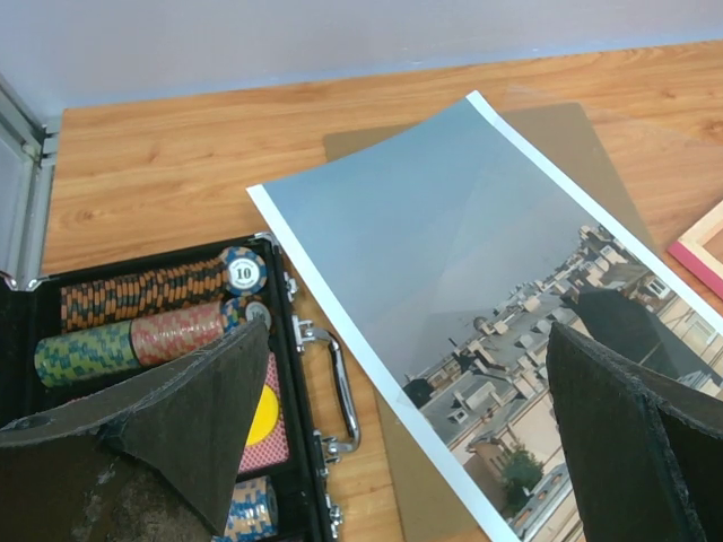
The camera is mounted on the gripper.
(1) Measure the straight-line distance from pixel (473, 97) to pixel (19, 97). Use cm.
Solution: 49.4 centimeters.
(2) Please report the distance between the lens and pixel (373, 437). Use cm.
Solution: 39.1 centimeters.
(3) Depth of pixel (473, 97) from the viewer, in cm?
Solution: 56.6 centimeters.
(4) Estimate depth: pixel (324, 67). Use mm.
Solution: 579 millimeters.
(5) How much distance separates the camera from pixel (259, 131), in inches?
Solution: 21.6 inches.
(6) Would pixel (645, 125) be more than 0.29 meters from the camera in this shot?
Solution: Yep.
